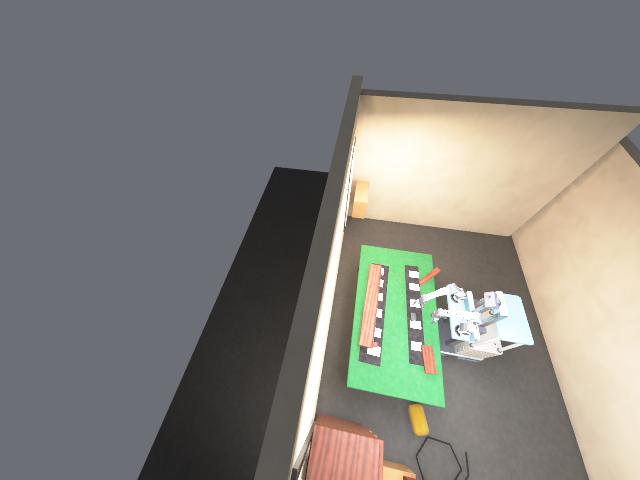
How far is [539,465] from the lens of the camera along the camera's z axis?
8.567ft

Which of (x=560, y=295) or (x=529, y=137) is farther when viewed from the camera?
(x=560, y=295)

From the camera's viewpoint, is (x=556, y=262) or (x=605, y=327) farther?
(x=556, y=262)

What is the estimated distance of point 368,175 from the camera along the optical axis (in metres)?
3.73

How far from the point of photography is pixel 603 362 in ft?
8.42

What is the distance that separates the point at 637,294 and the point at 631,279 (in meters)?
0.16

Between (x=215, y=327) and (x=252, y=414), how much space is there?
1279 mm

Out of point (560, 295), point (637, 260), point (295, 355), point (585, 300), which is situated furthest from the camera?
point (560, 295)

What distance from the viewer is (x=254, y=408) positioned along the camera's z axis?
9.698 feet

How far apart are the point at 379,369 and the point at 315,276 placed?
178.7cm

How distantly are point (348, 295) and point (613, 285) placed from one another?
3.04m

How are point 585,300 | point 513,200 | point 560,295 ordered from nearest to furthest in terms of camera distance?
point 585,300 → point 560,295 → point 513,200

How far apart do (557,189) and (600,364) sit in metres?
2.24

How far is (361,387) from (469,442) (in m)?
1.58

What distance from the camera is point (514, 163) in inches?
122.96

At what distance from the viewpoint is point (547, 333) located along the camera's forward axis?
3.29 meters

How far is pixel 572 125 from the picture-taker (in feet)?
8.63

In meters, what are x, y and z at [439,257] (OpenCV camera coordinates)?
(2.093, 0.307, 4.085)

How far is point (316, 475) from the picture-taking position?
5.674 ft

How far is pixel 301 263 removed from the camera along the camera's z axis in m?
4.08

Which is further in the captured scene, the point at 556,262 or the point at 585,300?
the point at 556,262

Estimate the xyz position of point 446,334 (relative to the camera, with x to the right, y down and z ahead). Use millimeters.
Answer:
(1726, 1289, 3181)

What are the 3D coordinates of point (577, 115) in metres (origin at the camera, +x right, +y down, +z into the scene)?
(2.809, -1.358, 2.544)
